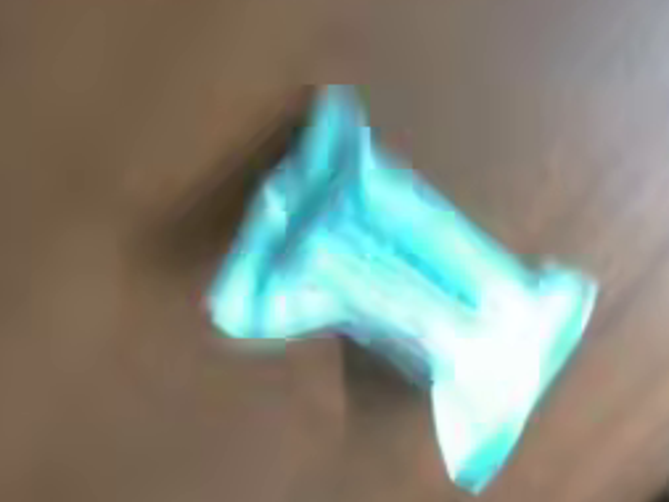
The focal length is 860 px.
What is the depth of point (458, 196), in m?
0.312
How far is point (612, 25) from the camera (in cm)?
29.4
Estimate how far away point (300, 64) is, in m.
0.296
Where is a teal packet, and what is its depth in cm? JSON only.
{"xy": [397, 294], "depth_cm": 27.4}
